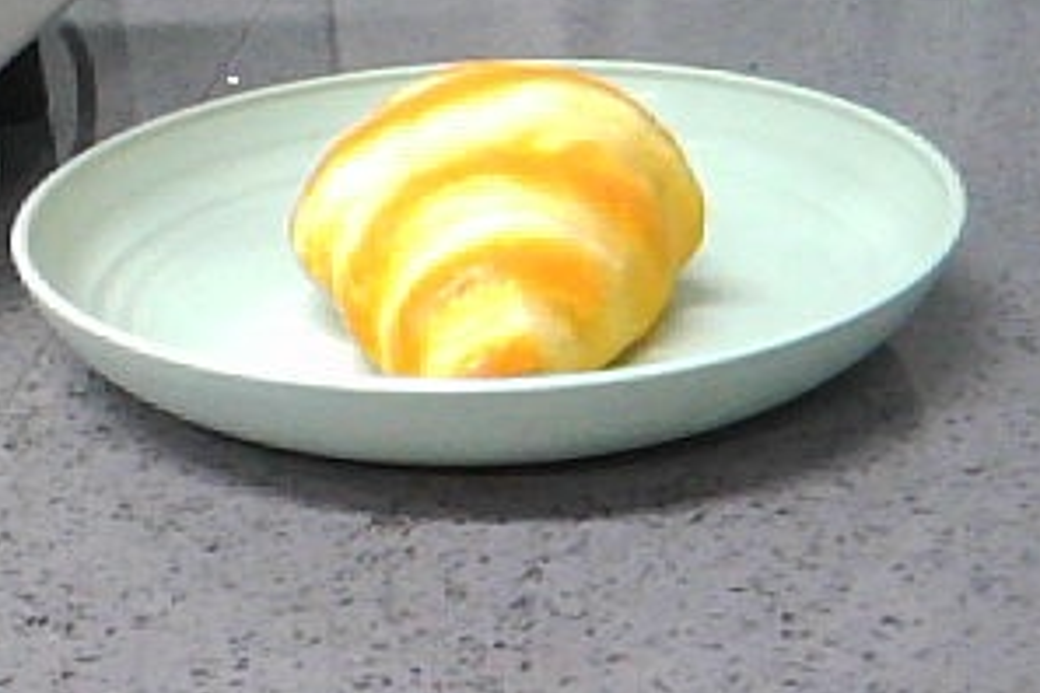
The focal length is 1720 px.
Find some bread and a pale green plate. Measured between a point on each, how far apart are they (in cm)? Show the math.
Bread: pixel (498, 229), depth ≈ 31.8 cm
Pale green plate: pixel (148, 246), depth ≈ 39.8 cm
Offset in the image plane ≈ 7.4 cm
Depth offset = 39.8 - 31.8 = 8.0 cm
Total distance = sqrt(offset in the image plane^2 + depth offset^2) = sqrt(7.4^2 + 8.0^2) = 10.9 cm
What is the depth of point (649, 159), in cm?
34.0
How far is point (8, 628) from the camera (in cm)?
28.2
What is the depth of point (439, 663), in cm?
26.6
